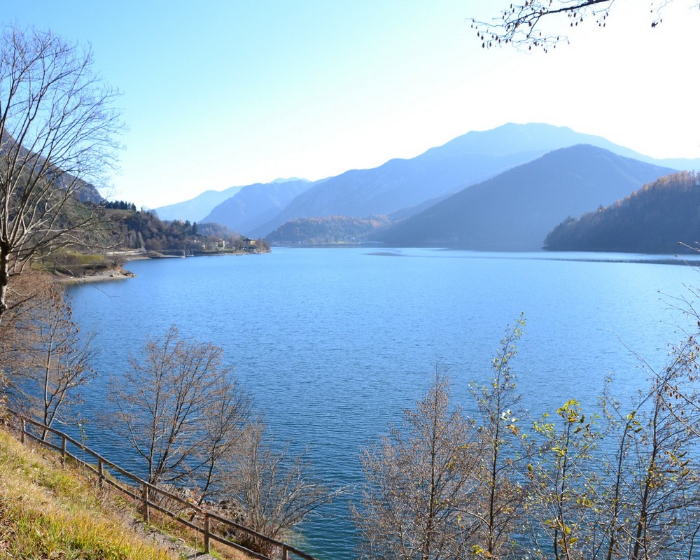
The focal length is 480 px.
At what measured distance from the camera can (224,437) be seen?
24.3 meters

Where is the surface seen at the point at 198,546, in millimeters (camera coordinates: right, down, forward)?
(-4111, 7225, 12953)

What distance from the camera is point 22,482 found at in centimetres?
895

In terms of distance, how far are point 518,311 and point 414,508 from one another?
52.0 metres

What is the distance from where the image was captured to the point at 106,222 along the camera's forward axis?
1316 centimetres

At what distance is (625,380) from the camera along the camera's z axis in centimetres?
3541

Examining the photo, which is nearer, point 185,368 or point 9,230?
point 9,230

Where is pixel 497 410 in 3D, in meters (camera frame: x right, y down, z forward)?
(5.05, 4.47, 16.36)

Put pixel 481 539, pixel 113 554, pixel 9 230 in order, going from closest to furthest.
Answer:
1. pixel 113 554
2. pixel 9 230
3. pixel 481 539

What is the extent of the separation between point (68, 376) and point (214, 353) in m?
7.58

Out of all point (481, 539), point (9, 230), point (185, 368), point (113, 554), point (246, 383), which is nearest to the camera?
point (113, 554)

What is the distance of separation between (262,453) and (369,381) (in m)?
13.4

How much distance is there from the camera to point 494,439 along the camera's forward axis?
43.5 ft

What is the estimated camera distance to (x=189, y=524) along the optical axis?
11773 mm

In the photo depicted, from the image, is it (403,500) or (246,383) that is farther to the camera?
(246,383)

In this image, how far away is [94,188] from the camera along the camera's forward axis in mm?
12875

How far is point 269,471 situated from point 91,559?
18180mm

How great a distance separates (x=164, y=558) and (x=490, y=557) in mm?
5921

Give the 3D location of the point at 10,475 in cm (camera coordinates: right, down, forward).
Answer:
(-672, 388, 946)

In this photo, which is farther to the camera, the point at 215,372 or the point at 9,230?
the point at 215,372

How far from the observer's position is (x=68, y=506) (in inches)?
340

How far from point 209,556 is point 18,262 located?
9.07 metres

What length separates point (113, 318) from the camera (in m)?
62.6
